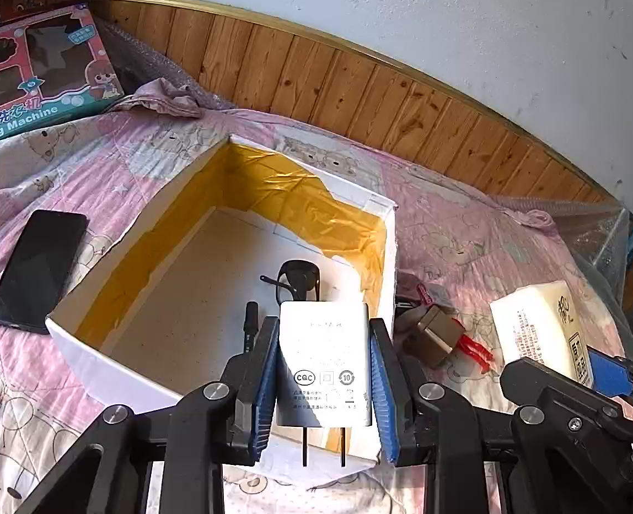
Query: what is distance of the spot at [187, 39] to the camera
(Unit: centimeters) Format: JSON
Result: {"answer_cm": 59.3}
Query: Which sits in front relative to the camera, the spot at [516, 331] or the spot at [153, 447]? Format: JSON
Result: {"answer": "spot at [153, 447]"}
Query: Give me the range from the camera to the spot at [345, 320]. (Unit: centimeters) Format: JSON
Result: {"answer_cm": 10.8}
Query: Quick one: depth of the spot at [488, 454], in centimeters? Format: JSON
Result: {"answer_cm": 6.3}
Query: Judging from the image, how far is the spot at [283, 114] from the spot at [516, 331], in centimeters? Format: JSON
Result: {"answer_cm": 72.1}
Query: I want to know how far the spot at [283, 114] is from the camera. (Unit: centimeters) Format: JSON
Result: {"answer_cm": 72.3}
